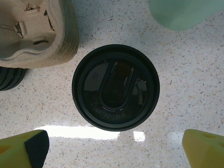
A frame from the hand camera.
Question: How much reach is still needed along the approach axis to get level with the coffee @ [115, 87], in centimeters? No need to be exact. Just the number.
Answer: 4

